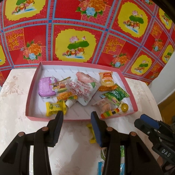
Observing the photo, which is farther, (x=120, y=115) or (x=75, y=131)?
(x=120, y=115)

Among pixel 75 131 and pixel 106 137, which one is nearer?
pixel 106 137

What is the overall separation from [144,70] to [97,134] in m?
0.387

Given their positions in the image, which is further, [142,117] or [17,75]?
[17,75]

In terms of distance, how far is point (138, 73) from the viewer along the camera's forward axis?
342 mm

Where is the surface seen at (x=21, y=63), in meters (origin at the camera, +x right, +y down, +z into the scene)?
(-0.216, -0.085, 0.201)

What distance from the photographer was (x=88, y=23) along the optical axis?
0.163 m

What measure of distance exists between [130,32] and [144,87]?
0.280 metres

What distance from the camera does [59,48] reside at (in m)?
0.204

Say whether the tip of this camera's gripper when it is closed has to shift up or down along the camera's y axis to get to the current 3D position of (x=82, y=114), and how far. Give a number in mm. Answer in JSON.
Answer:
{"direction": "down", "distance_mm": 20}

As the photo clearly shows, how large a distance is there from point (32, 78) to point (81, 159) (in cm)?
24.7

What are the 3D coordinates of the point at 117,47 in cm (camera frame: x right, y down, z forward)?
(9.9, -12.8, 23.3)

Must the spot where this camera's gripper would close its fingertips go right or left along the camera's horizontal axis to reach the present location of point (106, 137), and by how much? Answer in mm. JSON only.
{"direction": "right", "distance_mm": 37}

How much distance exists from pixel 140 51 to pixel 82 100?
27.6cm

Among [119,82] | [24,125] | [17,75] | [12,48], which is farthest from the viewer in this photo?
[119,82]

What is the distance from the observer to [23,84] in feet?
0.594

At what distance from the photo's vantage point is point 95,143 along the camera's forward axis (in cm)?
14.9

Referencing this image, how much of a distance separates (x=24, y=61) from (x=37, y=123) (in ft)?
0.661

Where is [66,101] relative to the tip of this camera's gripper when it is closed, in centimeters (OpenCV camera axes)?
(-3.0, -1.1, 5.2)

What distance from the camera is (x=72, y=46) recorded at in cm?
20.9

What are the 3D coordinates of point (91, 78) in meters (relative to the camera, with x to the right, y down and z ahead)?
(0.010, -0.023, 0.212)

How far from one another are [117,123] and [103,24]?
0.857 feet

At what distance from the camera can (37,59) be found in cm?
21.2

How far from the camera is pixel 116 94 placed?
217 millimetres

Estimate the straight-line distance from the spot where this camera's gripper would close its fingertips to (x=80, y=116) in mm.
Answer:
57

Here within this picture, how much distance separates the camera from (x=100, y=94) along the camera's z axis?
234 millimetres

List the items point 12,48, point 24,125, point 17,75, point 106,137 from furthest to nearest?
point 17,75, point 12,48, point 24,125, point 106,137
